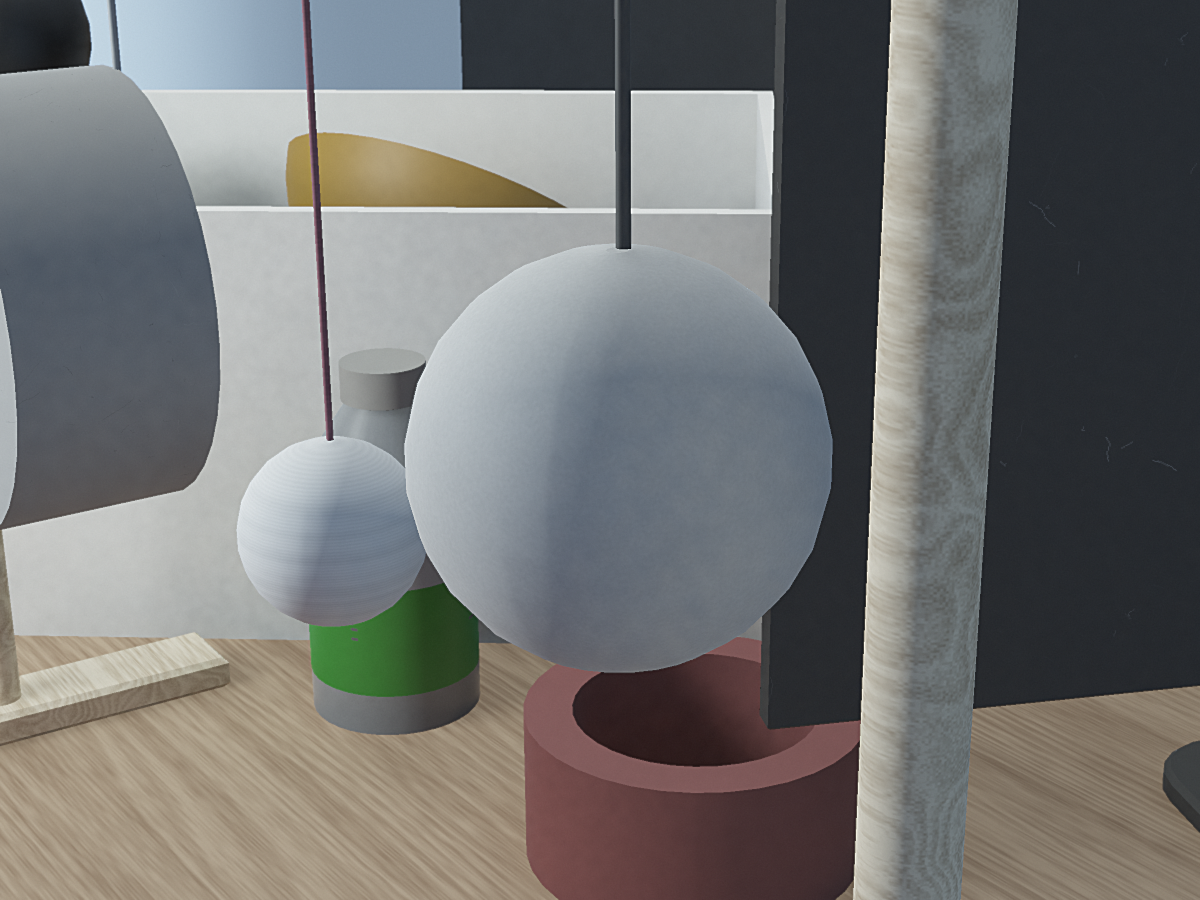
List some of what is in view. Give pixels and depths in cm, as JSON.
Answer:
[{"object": "ball", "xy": [618, 458], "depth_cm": 27.7}]

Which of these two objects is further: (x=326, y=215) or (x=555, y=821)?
(x=326, y=215)

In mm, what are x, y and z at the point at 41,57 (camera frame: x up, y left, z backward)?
(108, 154, -547)

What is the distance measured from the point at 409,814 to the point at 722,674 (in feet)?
0.367

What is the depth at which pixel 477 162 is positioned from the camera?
0.960 meters

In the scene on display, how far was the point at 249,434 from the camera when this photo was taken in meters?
0.743

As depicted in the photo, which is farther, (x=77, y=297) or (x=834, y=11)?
(x=834, y=11)

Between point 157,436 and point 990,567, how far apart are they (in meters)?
0.222

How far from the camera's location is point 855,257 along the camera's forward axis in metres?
0.493

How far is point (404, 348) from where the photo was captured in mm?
728

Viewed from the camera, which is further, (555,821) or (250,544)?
(555,821)

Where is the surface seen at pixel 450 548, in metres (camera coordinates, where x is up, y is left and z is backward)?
(-0.015, 0.022, -0.293)

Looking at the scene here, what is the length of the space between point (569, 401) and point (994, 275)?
68mm

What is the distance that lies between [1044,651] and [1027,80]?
0.157m

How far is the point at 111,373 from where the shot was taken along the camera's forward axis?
44.2 cm

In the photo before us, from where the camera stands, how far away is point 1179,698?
2.360ft

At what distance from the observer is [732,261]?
71.1 centimetres

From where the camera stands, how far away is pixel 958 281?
0.769 ft
